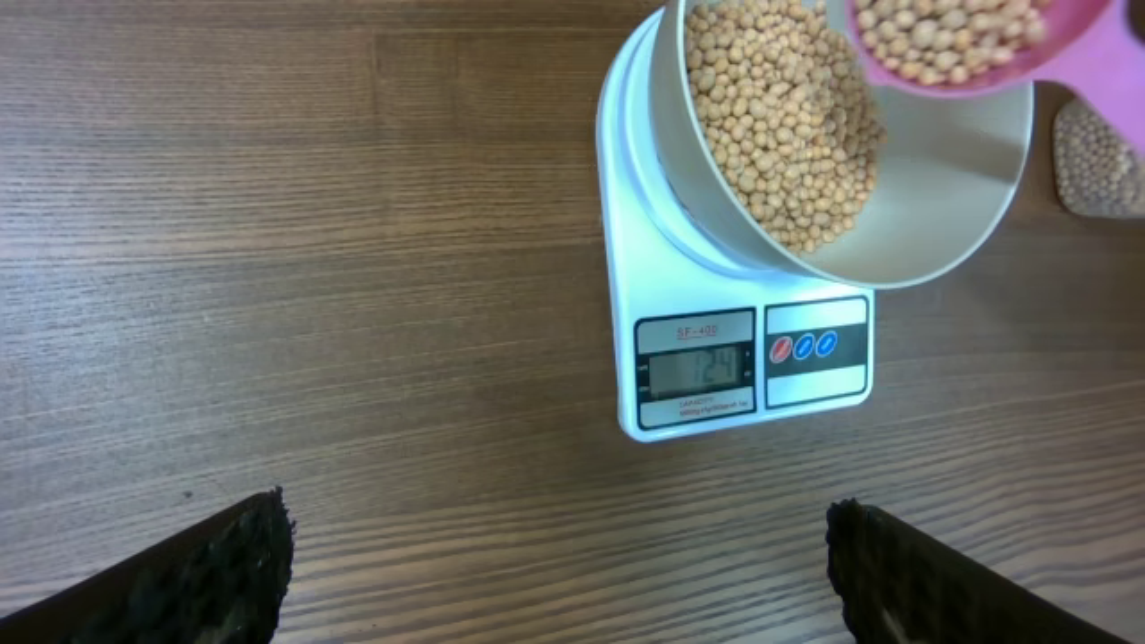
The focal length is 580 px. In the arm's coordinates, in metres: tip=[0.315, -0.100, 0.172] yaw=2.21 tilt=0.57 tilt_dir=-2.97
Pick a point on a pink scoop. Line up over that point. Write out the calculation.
Pink scoop: at (1092, 52)
Where the gripper would land: (463, 412)
Offset right in the picture ≈ 0.162 m
Offset up in the picture ≈ 0.116 m
Picture right, in the arm's axes = (cos(yaw), sin(yaw)) = (cos(2.21), sin(2.21)) = (-0.597, 0.803)
Picture up, in the arm's axes = (-sin(yaw), cos(yaw)) = (-0.803, -0.597)
Move = offset right × picture right + offset up × picture up = 0.162 × (-0.597, 0.803) + 0.116 × (-0.803, -0.597) = (-0.190, 0.061) m
New position = tip + move = (0.315, -0.100) + (-0.190, 0.061) = (0.125, -0.039) m
Distance to move = √((-0.190)² + 0.061²) = 0.200 m
Lined up already (within 0.02 m)? 0.200 ≥ 0.02, so no
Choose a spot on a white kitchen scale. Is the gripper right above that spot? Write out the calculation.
White kitchen scale: at (741, 337)
Where the gripper would land: (463, 412)
Offset right in the picture ≈ 0.137 m
Offset up in the picture ≈ 0.037 m
Picture right, in the arm's axes = (cos(yaw), sin(yaw)) = (cos(2.21), sin(2.21)) = (-0.597, 0.803)
Picture up, in the arm's axes = (-sin(yaw), cos(yaw)) = (-0.803, -0.597)
Move = offset right × picture right + offset up × picture up = 0.137 × (-0.597, 0.803) + 0.037 × (-0.803, -0.597) = (-0.112, 0.088) m
New position = tip + move = (0.315, -0.100) + (-0.112, 0.088) = (0.203, -0.012) m
Distance to move = √((-0.112)² + 0.088²) = 0.142 m
Lined up (within 0.02 m)? 0.142 ≥ 0.02, so no
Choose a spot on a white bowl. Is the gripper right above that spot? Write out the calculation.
White bowl: at (952, 154)
Where the gripper would land: (463, 412)
Offset right in the picture ≈ 0.212 m
Offset up in the picture ≈ 0.120 m
Picture right, in the arm's axes = (cos(yaw), sin(yaw)) = (cos(2.21), sin(2.21)) = (-0.597, 0.803)
Picture up, in the arm's axes = (-sin(yaw), cos(yaw)) = (-0.803, -0.597)
Move = offset right × picture right + offset up × picture up = 0.212 × (-0.597, 0.803) + 0.120 × (-0.803, -0.597) = (-0.223, 0.099) m
New position = tip + move = (0.315, -0.100) + (-0.223, 0.099) = (0.092, -0.001) m
Distance to move = √((-0.223)² + 0.099²) = 0.244 m
Lined up (within 0.02 m)? 0.244 ≥ 0.02, so no
